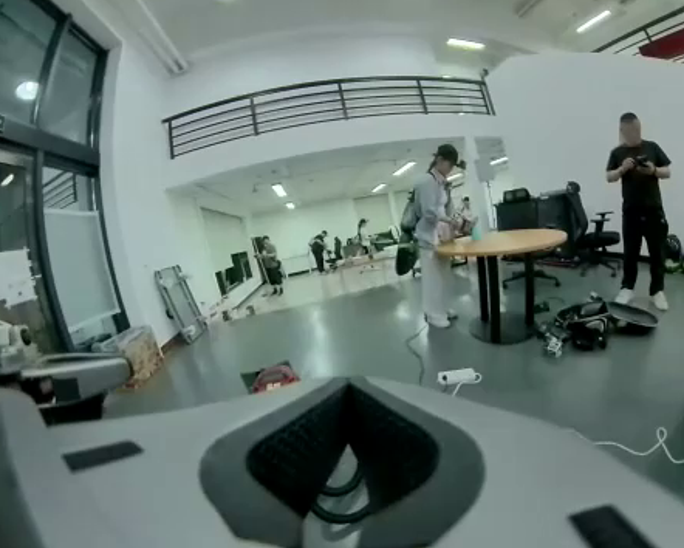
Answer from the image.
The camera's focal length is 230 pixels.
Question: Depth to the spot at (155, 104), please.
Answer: about 2.77 m

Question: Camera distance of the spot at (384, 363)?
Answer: about 1.70 m

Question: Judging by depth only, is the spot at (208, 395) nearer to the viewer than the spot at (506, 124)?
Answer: yes

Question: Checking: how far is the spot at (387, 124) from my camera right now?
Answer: about 3.44 m

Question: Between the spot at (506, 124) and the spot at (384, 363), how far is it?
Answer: about 4.84 m

